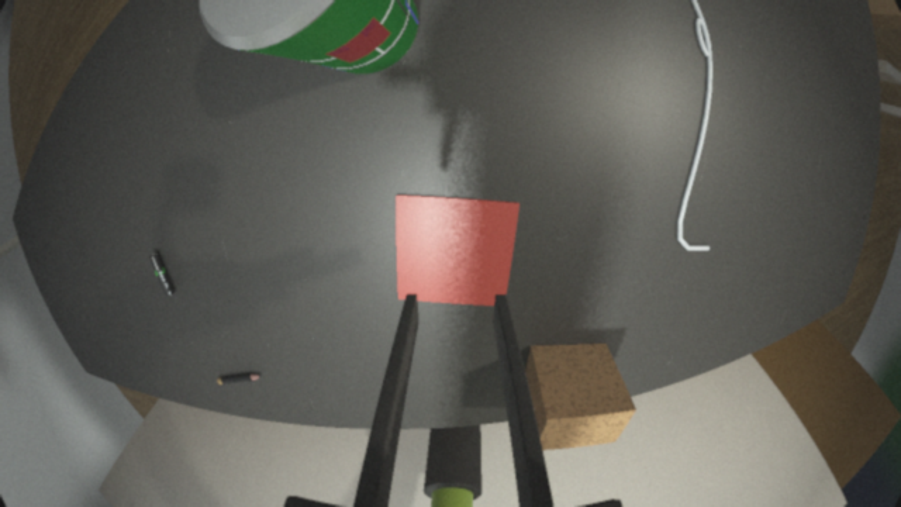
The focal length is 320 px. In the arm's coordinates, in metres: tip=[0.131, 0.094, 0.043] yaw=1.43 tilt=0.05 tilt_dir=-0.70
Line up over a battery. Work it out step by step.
Battery: at (162, 273)
Going straight down, the gripper lands at: (460, 217)
Gap right in the image ≈ -0.324 m
Gap up in the image ≈ -0.055 m
Image right, in the arm's axes = (cos(yaw), sin(yaw)) = (cos(1.43), sin(1.43)) = (0.140, 0.990)
Image up, in the arm's axes = (-sin(yaw), cos(yaw)) = (-0.990, 0.140)
Move = gap right · image right + gap up · image up = -0.324 · (0.140, 0.990) + (-0.055) · (-0.990, 0.140) = (0.009, -0.328) m
Goal = tip + move = (0.131, 0.094) + (0.009, -0.328) = (0.140, -0.234) m
Length of the move = √(0.009² + (-0.328)²) = 0.328 m
Lined up before the move (within 0.02 m)? 0.328 ≥ 0.02, so no
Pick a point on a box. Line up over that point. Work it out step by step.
Box: at (577, 395)
Going straight down, the gripper lands at: (460, 217)
Gap right in the image ≈ 0.093 m
Gap up in the image ≈ -0.118 m
Image right, in the arm's axes = (cos(yaw), sin(yaw)) = (cos(1.43), sin(1.43)) = (0.140, 0.990)
Image up, in the arm's axes = (-sin(yaw), cos(yaw)) = (-0.990, 0.140)
Move = gap right · image right + gap up · image up = 0.093 · (0.140, 0.990) + (-0.118) · (-0.990, 0.140) = (0.130, 0.076) m
Goal = tip + move = (0.131, 0.094) + (0.130, 0.076) = (0.261, 0.170) m
Length of the move = √(0.130² + 0.076²) = 0.151 m
Lined up before the move (within 0.02 m)? 0.151 ≥ 0.02, so no
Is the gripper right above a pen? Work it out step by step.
Pen: at (238, 378)
Going straight down, the gripper lands at: (460, 217)
Gap right in the image ≈ -0.269 m
Gap up in the image ≈ -0.201 m
Image right, in the arm's axes = (cos(yaw), sin(yaw)) = (cos(1.43), sin(1.43)) = (0.140, 0.990)
Image up, in the arm's axes = (-sin(yaw), cos(yaw)) = (-0.990, 0.140)
Move = gap right · image right + gap up · image up = -0.269 · (0.140, 0.990) + (-0.201) · (-0.990, 0.140) = (0.161, -0.294) m
Goal = tip + move = (0.131, 0.094) + (0.161, -0.294) = (0.292, -0.200) m
Length of the move = √(0.161² + (-0.294)²) = 0.335 m
Lined up (within 0.02 m)? 0.335 ≥ 0.02, so no
